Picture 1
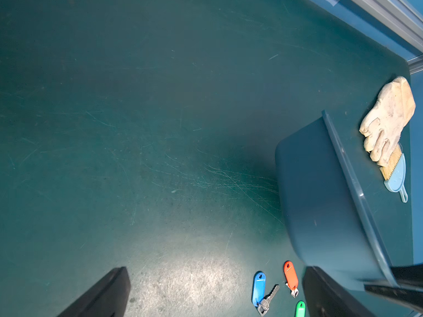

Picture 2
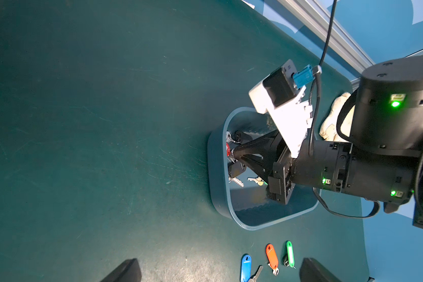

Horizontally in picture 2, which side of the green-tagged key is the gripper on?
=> left
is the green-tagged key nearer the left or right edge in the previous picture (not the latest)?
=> right
